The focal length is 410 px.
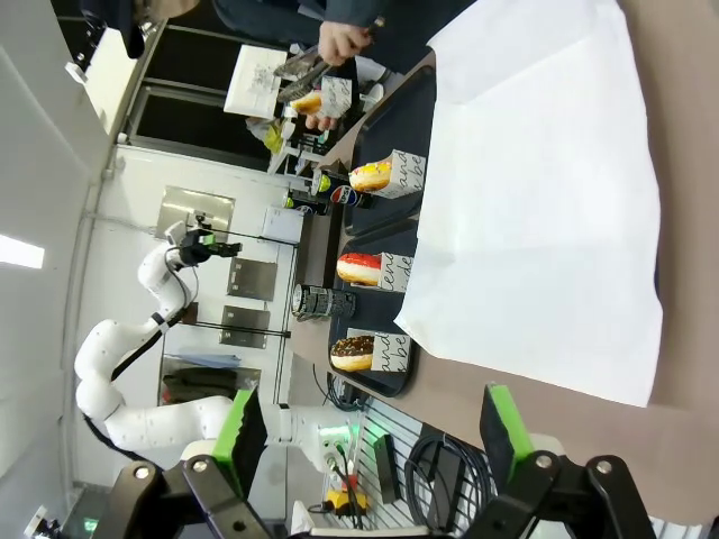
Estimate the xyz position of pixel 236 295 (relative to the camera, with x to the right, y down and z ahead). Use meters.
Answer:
(-0.999, 0.116, 3.405)

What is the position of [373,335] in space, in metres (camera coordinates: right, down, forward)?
(0.029, 0.076, 0.583)

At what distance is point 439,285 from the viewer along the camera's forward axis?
46.2cm

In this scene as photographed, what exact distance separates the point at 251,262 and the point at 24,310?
1.912 m

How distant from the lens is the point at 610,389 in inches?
9.78

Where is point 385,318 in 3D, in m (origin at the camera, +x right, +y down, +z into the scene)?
(0.051, 0.057, 0.642)

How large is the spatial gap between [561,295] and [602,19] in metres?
0.261

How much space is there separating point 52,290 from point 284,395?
85.13 inches

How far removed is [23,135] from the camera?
1.575 metres

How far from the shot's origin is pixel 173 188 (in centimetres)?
312.8

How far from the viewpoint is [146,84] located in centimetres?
290.0

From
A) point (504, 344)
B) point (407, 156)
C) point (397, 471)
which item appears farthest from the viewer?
point (397, 471)

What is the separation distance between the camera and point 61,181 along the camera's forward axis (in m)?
2.162

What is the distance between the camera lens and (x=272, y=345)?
3.518 metres

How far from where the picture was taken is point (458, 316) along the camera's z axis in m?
0.436

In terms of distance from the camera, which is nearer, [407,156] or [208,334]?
[407,156]

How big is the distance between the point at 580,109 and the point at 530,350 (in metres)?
0.225

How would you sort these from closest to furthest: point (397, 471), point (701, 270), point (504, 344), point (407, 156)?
point (701, 270)
point (504, 344)
point (407, 156)
point (397, 471)

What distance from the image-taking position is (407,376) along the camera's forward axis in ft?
1.806

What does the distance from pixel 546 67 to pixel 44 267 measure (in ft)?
9.580

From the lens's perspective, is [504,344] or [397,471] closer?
[504,344]

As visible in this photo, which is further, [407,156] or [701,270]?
[407,156]

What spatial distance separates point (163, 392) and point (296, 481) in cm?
136.0
